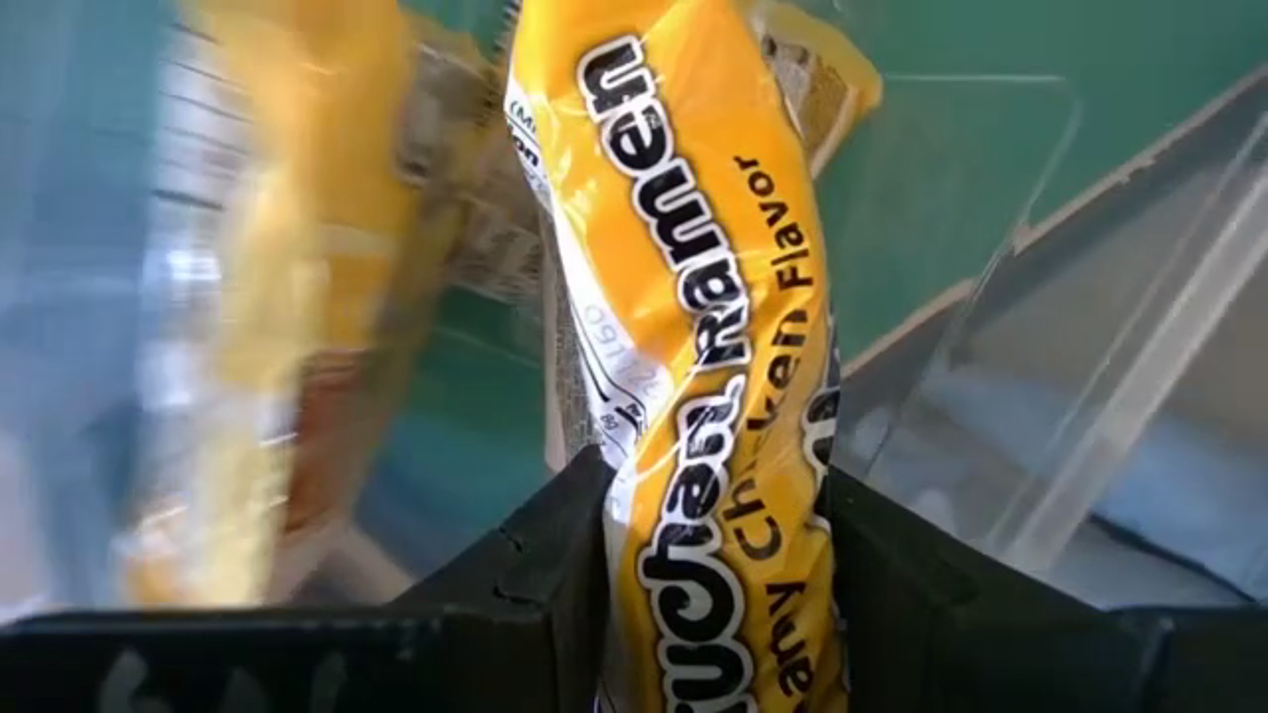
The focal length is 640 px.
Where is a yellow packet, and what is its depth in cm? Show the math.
Position in the image: (692, 377)
Endpoints: (584, 372), (827, 333)
Size in pixels = sqrt((827 - 584)**2 + (372 - 333)**2) = 246 px
Real size ~ 3.0 cm
Depth = focal length * real size / size in pixels = 640 * 3.0 / 246 = 7.8 cm
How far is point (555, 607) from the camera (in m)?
0.060
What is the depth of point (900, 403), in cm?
29.4
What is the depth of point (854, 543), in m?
0.074
